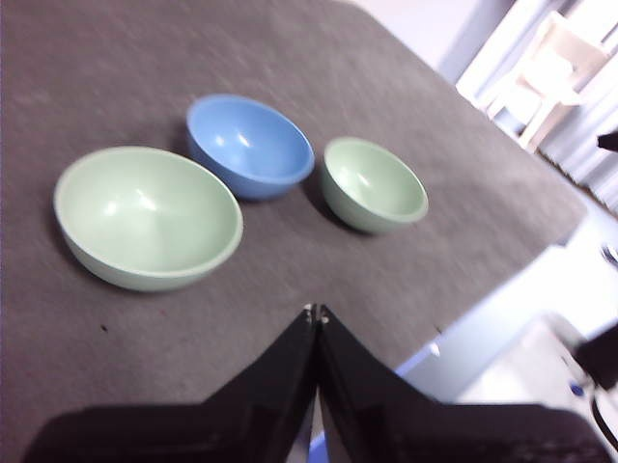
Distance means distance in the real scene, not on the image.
Question: I want to know how far the spot at 139,133 is from the spot at 182,113.
Answer: 7.4 cm

Question: I'd like the distance from the camera to the spot at 483,306.
Answer: 53.4 cm

Question: Does the spot at 470,231 appear deeper in the image than the spot at 577,444?
Answer: Yes

Question: Camera distance of the spot at 182,113?
Answer: 53.5 cm

Question: How far away does the spot at 142,162 sit from the point where this was shot?
Answer: 38.2 cm

Question: dist the spot at 577,444 to the spot at 470,231?
Answer: 61.8 cm

Question: Any idea how far the spot at 118,122 is from the spot at 142,162?
Answer: 12.5 cm

